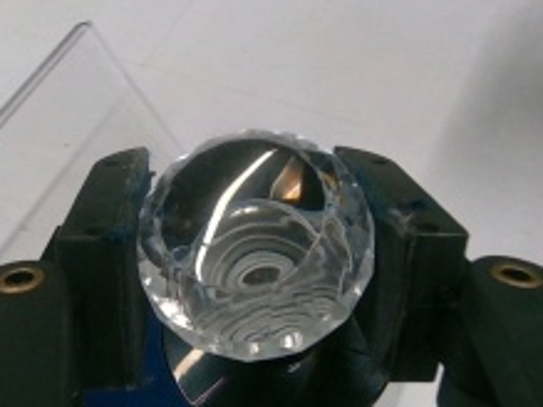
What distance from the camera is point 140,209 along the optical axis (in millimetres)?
90

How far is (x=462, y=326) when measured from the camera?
82mm

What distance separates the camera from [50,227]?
0.258 m

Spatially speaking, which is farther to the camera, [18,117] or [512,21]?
[512,21]

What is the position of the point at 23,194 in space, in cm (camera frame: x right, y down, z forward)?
(-12.5, -0.4, 25.9)

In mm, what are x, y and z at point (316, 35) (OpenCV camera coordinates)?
(24, -96, 317)

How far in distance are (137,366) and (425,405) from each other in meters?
0.153

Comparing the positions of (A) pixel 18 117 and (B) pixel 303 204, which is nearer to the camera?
(B) pixel 303 204

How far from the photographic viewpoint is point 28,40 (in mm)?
335

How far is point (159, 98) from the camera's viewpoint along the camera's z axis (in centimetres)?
30.0

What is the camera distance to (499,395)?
68mm

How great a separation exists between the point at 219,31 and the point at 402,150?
0.442 feet

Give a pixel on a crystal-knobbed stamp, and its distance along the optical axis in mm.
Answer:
(251, 244), 91 mm

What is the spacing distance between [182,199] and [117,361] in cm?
2.9

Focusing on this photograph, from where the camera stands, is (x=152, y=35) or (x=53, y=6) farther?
(x=53, y=6)

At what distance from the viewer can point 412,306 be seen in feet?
0.280

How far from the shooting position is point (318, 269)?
0.293 feet

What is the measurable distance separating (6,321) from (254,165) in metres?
0.048
